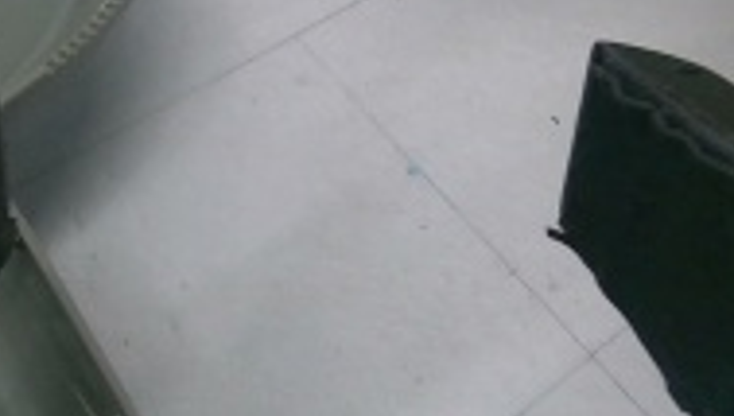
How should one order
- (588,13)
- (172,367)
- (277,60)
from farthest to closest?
(588,13), (277,60), (172,367)

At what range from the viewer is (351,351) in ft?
0.526

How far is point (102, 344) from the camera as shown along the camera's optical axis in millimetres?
152

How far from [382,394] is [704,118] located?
0.084 m

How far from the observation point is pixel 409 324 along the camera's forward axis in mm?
165

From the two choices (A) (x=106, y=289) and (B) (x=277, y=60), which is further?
(B) (x=277, y=60)

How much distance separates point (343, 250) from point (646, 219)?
0.258 feet

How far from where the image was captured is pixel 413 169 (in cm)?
18.2

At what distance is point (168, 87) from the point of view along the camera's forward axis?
0.181m

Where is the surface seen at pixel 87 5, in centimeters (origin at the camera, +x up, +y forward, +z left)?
(4.3, 17.3, 6.0)

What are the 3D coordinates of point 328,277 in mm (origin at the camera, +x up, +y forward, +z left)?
(-14, 167, 8)

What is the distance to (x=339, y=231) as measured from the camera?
6.78 inches

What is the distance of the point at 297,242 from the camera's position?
0.169 metres

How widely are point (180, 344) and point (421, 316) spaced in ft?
0.152

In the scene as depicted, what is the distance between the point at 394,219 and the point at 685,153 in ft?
0.288

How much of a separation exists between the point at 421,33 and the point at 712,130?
0.117 meters

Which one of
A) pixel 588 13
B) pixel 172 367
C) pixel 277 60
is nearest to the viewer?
pixel 172 367

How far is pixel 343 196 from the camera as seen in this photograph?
0.176 metres

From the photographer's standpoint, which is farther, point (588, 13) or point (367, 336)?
point (588, 13)

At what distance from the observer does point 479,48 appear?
0.201m

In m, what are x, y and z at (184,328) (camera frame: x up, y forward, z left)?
(-0.023, 0.156, 0.035)

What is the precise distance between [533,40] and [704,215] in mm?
120

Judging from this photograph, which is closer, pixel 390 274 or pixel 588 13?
pixel 390 274
